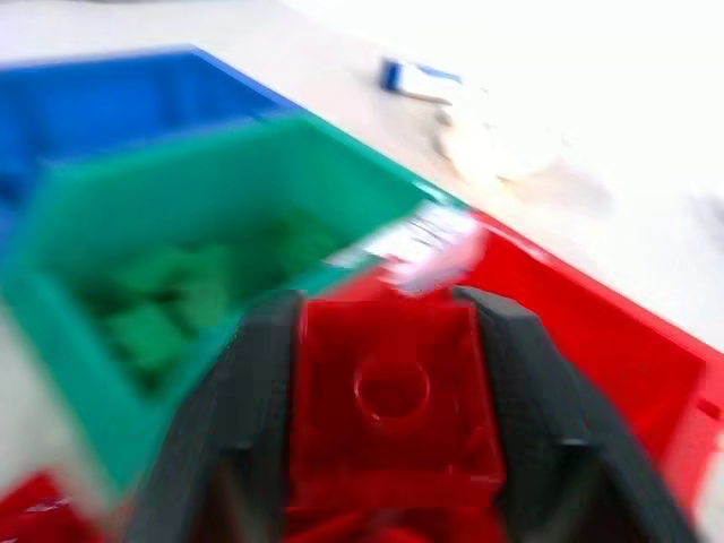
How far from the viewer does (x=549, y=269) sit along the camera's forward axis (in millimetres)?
200

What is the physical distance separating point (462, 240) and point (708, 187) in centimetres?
43.0

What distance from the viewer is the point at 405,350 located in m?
0.08

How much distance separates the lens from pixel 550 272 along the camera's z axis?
0.20 metres

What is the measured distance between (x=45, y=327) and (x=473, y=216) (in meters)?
0.19

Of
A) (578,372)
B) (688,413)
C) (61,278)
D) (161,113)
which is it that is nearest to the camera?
(578,372)

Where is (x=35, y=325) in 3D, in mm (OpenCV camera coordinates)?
(-127, 23, 177)

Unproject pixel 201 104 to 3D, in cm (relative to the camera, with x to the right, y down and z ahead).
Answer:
(-11.1, -12.0, 32.5)

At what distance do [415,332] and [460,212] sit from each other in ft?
0.49

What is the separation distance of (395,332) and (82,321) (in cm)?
14.5

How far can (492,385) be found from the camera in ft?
0.23

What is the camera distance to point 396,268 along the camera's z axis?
6.93 inches

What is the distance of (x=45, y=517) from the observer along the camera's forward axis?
147mm

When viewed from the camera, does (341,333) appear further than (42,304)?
No

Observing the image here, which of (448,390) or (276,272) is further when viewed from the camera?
(276,272)

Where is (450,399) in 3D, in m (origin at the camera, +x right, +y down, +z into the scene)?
(0.016, 0.021, 0.073)

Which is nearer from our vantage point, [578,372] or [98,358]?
[578,372]

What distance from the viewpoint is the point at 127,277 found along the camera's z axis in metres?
0.20

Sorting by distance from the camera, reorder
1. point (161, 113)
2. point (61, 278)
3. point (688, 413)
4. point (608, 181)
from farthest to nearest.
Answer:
1. point (608, 181)
2. point (161, 113)
3. point (61, 278)
4. point (688, 413)

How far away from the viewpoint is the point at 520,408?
0.06 metres

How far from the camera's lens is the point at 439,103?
1.768 ft

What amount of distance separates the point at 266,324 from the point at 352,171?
0.19 metres

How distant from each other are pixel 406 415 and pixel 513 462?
0.02 metres
